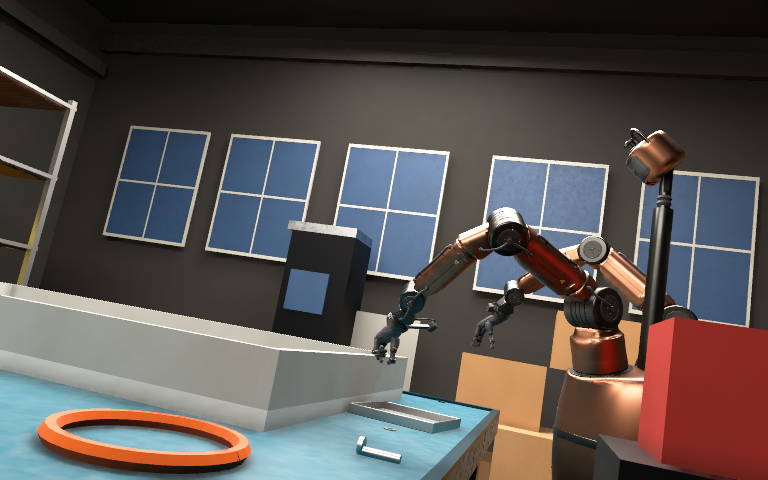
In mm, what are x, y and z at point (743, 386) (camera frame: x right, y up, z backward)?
(580, -236, -941)

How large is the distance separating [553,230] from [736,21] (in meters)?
2.44

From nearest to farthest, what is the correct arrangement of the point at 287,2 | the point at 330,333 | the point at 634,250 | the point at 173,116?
the point at 330,333
the point at 634,250
the point at 287,2
the point at 173,116

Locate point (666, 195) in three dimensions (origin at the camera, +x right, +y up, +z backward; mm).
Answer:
(771, 121, -1591)

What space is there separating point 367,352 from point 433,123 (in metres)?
3.89

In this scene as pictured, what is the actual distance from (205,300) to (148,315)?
3.49 metres

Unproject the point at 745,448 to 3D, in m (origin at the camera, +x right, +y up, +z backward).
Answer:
(0.572, -0.330, -0.923)

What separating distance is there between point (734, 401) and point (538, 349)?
448.4 centimetres

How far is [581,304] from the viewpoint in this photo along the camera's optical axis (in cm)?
147.7

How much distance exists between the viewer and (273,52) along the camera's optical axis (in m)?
6.57

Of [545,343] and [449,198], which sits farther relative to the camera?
[449,198]

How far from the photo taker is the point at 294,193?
242.58 inches

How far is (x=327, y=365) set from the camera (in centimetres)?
156.9

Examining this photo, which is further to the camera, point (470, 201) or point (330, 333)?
point (470, 201)

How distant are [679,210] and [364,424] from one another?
4.52 metres

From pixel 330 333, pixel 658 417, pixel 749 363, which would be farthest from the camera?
pixel 330 333

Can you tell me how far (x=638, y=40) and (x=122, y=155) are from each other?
5773mm

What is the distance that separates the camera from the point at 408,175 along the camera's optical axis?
5.88 m

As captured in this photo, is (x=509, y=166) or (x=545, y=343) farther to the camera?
(x=509, y=166)

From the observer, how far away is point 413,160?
5900 millimetres

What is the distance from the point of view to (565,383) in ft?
5.04

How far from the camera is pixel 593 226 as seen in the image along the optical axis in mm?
5325

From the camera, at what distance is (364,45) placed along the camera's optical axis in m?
6.29
